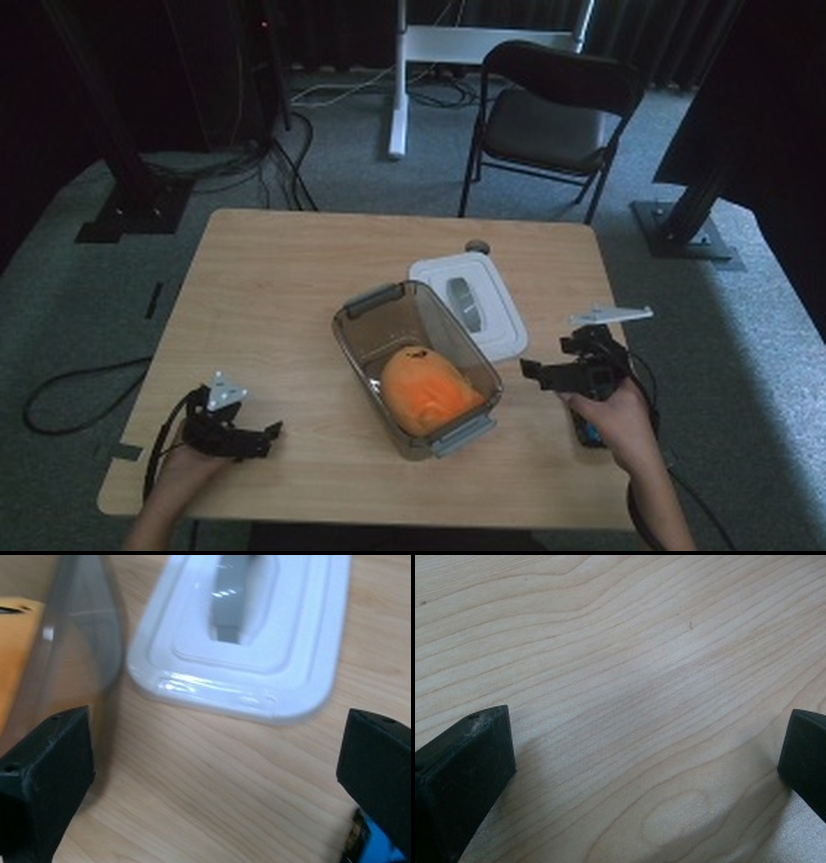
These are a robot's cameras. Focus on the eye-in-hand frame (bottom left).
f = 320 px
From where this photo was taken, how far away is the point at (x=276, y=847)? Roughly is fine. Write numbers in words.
Twenty-one centimetres.
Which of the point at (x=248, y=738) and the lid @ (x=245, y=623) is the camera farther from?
The lid @ (x=245, y=623).
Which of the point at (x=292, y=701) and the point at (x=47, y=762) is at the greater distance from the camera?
The point at (x=292, y=701).
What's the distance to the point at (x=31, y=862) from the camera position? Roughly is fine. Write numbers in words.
Seven centimetres.
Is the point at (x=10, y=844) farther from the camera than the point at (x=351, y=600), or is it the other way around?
The point at (x=351, y=600).
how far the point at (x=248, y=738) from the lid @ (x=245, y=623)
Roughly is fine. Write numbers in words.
Ten centimetres.
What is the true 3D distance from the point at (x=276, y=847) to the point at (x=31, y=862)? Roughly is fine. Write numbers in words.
Seventeen centimetres.
